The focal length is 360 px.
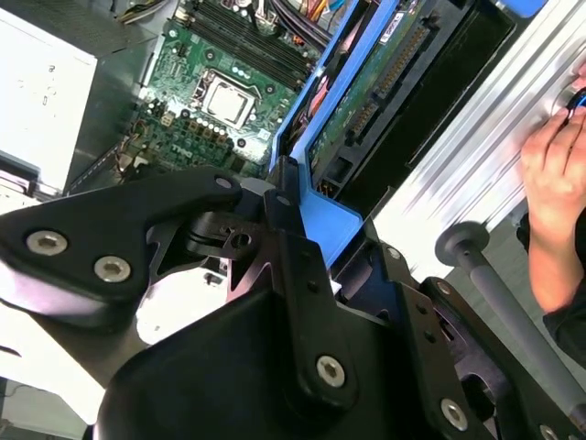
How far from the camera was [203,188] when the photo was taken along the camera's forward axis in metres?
0.102

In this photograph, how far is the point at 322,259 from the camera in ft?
0.307

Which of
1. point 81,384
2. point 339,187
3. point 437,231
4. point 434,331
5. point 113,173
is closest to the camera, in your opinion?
point 81,384

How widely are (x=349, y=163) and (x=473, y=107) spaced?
1.313 feet

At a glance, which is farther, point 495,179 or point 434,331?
point 495,179

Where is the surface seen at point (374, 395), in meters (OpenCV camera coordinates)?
(0.016, 0.035, 0.072)

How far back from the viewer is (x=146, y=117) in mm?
435

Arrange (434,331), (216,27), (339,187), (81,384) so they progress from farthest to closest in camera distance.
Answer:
(216,27)
(339,187)
(434,331)
(81,384)

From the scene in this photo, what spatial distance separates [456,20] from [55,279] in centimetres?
12.2

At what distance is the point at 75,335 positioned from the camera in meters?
0.064

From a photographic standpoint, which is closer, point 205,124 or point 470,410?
point 470,410

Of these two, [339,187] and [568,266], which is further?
[568,266]

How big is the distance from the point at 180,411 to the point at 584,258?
72.5cm

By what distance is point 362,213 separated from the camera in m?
0.136

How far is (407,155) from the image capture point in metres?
0.126

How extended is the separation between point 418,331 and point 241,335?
43 millimetres

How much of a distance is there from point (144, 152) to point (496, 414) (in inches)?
17.95

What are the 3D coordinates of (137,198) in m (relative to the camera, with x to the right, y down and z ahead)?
(-0.037, -0.005, 0.087)

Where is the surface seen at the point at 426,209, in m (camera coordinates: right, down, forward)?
(0.196, -0.012, 0.529)

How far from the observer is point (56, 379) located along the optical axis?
0.067m

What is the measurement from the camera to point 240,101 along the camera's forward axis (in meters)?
0.420

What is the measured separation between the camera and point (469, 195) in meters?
0.517

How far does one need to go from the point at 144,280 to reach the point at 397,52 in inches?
3.98
